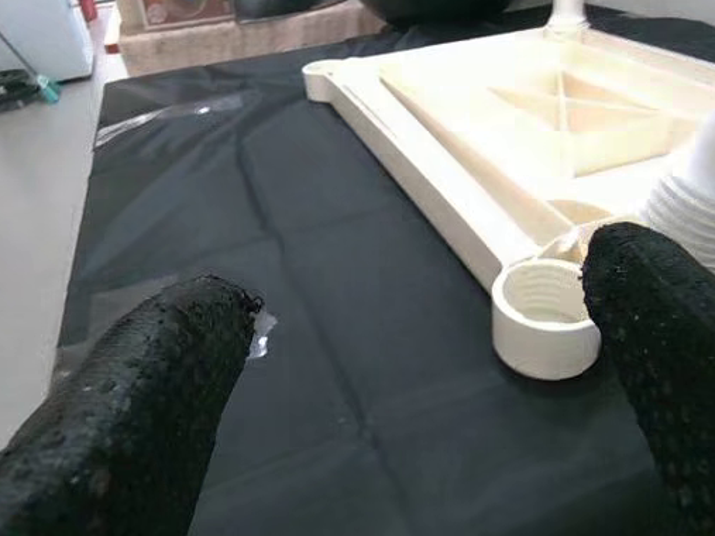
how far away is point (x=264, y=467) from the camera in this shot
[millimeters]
262
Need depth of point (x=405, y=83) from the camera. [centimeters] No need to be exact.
62
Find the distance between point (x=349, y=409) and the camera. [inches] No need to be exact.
11
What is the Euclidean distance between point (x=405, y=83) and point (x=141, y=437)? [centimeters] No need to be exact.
60
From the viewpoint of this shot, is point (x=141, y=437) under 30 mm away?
No
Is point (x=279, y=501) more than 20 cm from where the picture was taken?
Yes
